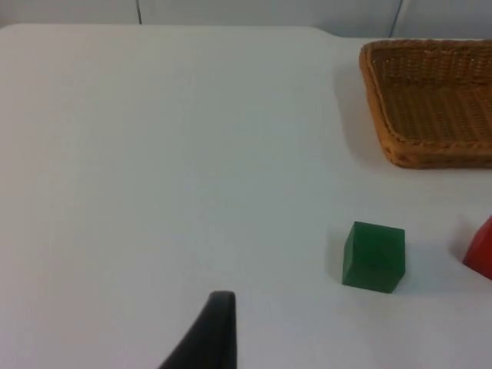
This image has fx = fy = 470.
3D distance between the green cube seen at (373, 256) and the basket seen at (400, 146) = 137 mm
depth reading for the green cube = 448 mm
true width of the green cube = 61 mm
